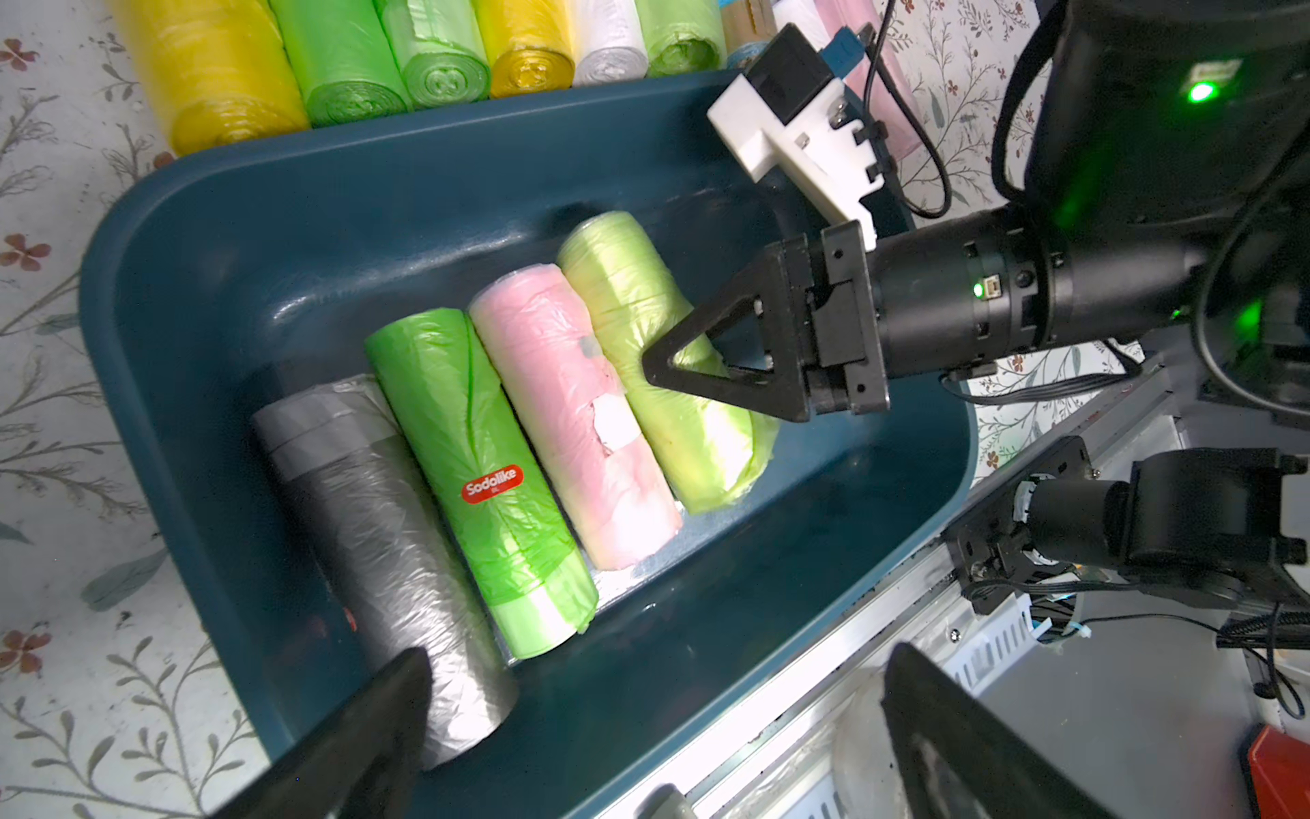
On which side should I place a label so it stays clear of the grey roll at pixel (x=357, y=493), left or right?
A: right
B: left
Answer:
A
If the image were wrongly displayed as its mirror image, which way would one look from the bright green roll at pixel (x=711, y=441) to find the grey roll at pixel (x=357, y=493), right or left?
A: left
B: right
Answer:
B
